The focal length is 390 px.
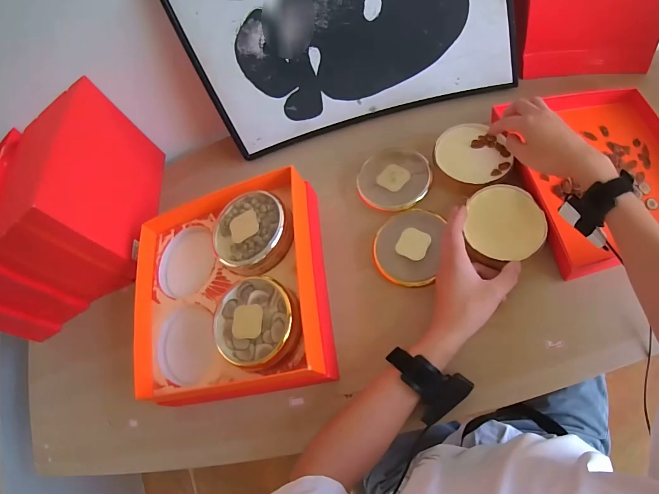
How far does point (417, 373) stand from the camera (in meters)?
0.403

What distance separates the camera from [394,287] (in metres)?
0.538

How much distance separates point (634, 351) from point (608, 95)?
42.4 cm

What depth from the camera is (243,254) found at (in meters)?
0.514

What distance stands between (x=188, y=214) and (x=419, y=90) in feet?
1.360

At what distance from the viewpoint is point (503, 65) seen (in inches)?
21.92

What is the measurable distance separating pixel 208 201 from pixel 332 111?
244 mm

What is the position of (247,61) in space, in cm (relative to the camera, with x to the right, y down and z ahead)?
(-13.5, -28.5, 54.2)

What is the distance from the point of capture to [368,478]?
0.610 meters

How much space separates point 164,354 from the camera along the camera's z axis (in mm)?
527

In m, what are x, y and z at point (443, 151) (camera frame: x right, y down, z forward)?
(0.158, -0.142, 0.537)

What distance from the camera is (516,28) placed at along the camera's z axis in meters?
0.508

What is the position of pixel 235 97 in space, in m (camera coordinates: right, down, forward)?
(-0.158, -0.243, 0.587)

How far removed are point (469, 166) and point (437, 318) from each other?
0.750 feet

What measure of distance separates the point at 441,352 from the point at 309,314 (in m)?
0.161

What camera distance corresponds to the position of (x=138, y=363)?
49.5cm

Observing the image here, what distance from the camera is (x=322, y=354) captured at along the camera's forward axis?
455 millimetres

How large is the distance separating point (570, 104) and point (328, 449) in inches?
24.44
